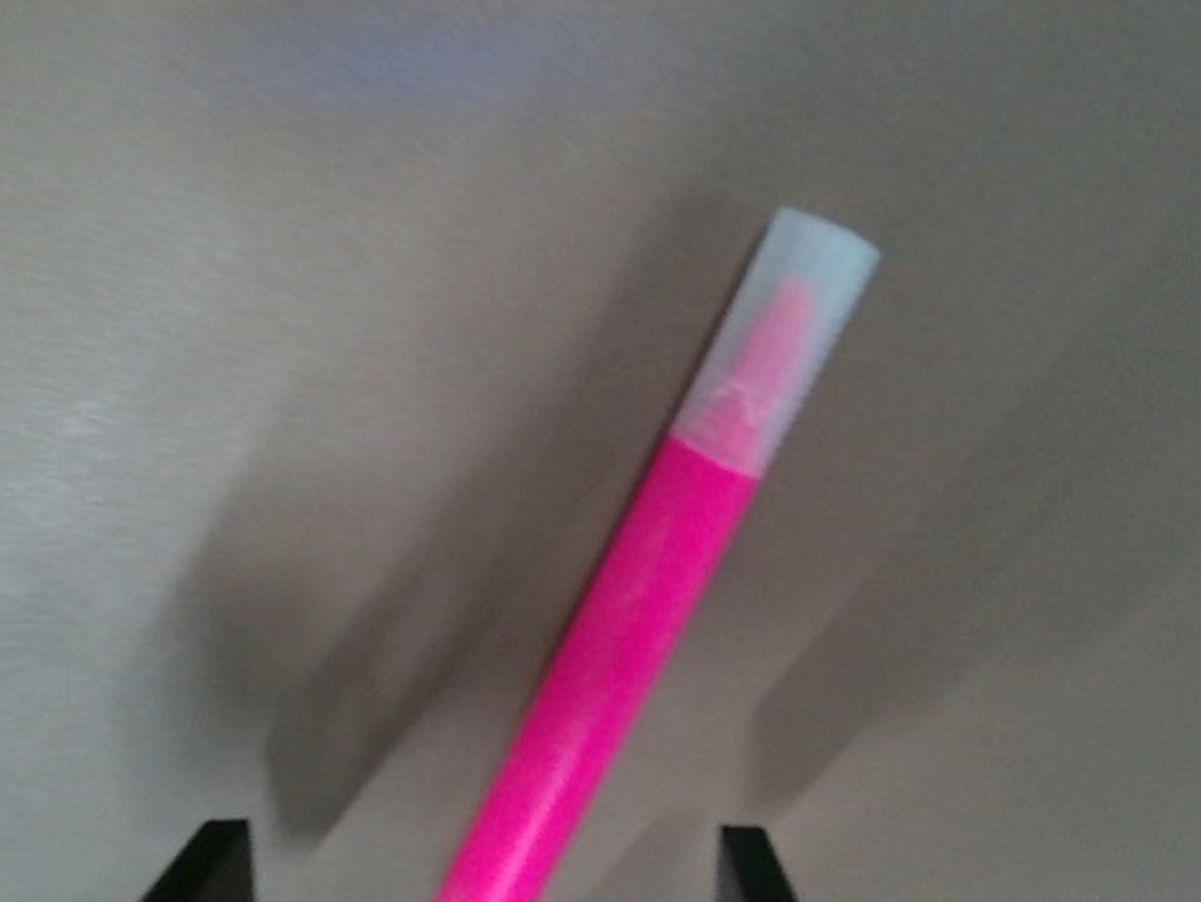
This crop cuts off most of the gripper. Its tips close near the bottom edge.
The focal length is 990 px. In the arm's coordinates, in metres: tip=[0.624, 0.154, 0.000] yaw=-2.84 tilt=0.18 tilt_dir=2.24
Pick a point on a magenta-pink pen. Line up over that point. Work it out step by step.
Magenta-pink pen: pixel (811, 269)
Spot straight below the gripper: (493, 864)
Offset right in the picture ≈ 0.048 m
Offset up in the picture ≈ 0.096 m
Picture right, in the arm's axes = (cos(yaw), sin(yaw)) = (cos(-2.84), sin(-2.84)) = (-0.955, -0.297)
Picture up, in the arm's axes = (-sin(yaw), cos(yaw)) = (0.297, -0.955)
Move = offset right × picture right + offset up × picture up = 0.048 × (-0.955, -0.297) + 0.096 × (0.297, -0.955) = (-0.017, -0.106) m
New position = tip + move = (0.624, 0.154) + (-0.017, -0.106) = (0.607, 0.048) m
Distance to move = √((-0.017)² + (-0.106)²) = 0.107 m
Lined up before moving (within 0.02 m)? 0.107 ≥ 0.02, so no
